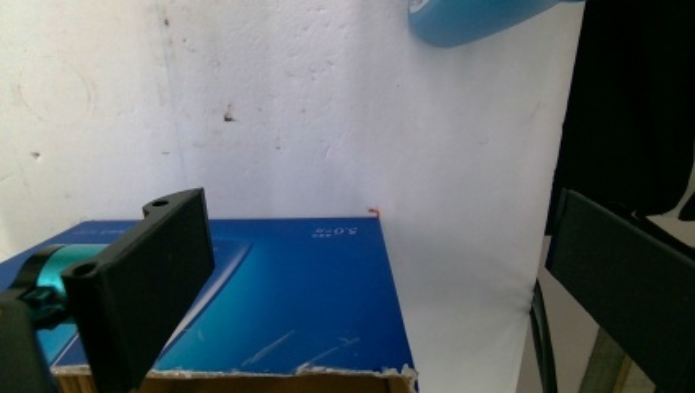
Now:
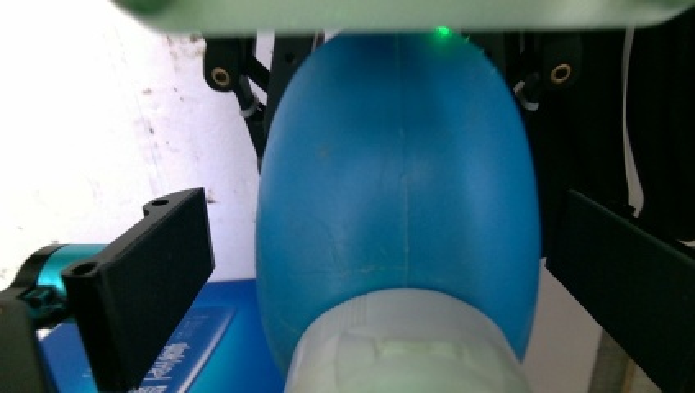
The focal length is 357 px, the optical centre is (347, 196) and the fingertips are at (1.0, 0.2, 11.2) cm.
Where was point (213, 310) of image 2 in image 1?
[226, 242]
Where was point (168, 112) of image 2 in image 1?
[188, 1]
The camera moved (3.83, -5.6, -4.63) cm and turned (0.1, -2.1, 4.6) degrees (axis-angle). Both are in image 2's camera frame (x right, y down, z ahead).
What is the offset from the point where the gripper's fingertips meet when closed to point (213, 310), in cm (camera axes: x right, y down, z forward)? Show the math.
Match in image 1: (226, 242)
Lens distortion: small
Corrected for the turn = (226, 242) rotated by (-0.1, 2.1, -4.6) degrees = (244, 251)
Shift in y = 251 - 310 = -59 px
Pixels from centre = 251 - 196 = 55 px
Depth = (focal length · move down - pixels from centre · move ahead) / shift = (357 · (-5.6) - 55 · (-4.63)) / (-59) = (-1999.2 - (-254.65)) / (-59) = -1744.55 / (-59) = 29.6 cm
Right of the camera = (x - centre x) · depth / focal length = (213 - 347) · 29.6 / 357 = -11.1 cm
Down from the camera = (y - centre y) · depth / focal length = (310 - 196) · 29.6 / 357 = 9.5 cm
From the fingertips = (right, down, depth) - fingertips = (-11.1, 9.5, 29.6) - (1.0, 0.2, 11.2) = (-12.1, 9.3, 18.4) cm
Between the fingers? no
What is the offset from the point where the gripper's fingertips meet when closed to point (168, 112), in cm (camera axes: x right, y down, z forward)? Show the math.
Match in image 1: (188, 1)
Lens distortion: small
Corrected for the turn = (188, 1) rotated by (-0.1, 2.1, -4.6) degrees = (189, 18)
Shift in y = 18 - 112 = -94 px
Pixels from centre = 18 - 196 = -178 px
Depth = (focal length · move down - pixels from centre · move ahead) / shift = (357 · (-5.6) - (-178) · (-4.63)) / (-94) = (-1999.2 - 824.14) / (-94) = -2823.34 / (-94) = 30.0 cm
Right of the camera ≈ -15.2 cm
Down from the camera ≈ -7.2 cm
From the fingertips = (right, down, depth) - fingertips = (-15.2, -7.2, 30.0) - (1.0, 0.2, 11.2) = (-16.2, -7.4, 18.8) cm
Between the fingers? no
